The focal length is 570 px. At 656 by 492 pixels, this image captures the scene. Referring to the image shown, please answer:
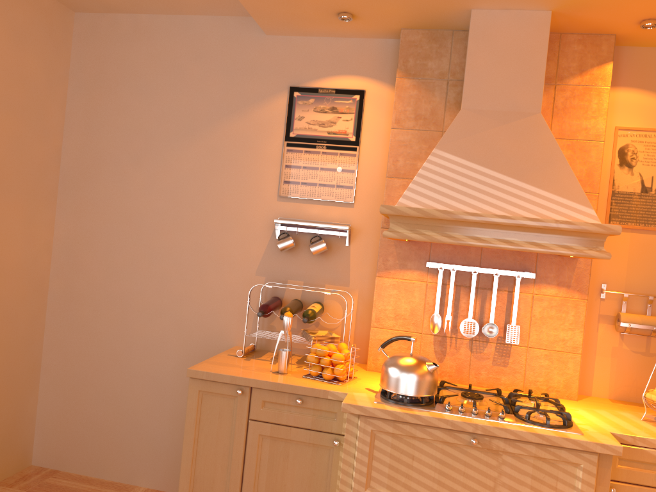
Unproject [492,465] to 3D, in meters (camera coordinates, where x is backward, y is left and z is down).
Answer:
(-2.16, -0.63, 0.84)

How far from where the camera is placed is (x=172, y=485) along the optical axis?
10.5ft

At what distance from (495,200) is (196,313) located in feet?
5.80

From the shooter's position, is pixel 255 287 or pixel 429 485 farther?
pixel 255 287

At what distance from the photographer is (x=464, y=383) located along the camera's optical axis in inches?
109

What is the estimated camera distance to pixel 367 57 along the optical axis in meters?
3.02

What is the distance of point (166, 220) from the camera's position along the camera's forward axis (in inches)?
127

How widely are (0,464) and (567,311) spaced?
3103 mm

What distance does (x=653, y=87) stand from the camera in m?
2.75

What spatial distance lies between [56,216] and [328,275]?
5.51 ft

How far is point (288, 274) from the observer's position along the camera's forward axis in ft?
10.1

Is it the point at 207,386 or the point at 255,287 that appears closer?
the point at 207,386

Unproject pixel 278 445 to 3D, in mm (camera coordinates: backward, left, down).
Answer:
(-2487, 217, 874)

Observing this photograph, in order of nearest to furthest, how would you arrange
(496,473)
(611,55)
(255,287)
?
(496,473), (611,55), (255,287)

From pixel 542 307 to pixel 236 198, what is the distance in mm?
1688

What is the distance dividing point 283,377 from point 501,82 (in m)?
1.63

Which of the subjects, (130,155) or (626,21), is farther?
(130,155)

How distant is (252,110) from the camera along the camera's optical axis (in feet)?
10.3

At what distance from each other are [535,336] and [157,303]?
79.9 inches

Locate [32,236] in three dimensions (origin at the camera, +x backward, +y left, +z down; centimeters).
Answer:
(-320, 166, -5)

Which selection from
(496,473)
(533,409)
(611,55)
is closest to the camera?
(496,473)

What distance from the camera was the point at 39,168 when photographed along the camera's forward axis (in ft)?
10.5

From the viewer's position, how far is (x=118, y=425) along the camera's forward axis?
129 inches
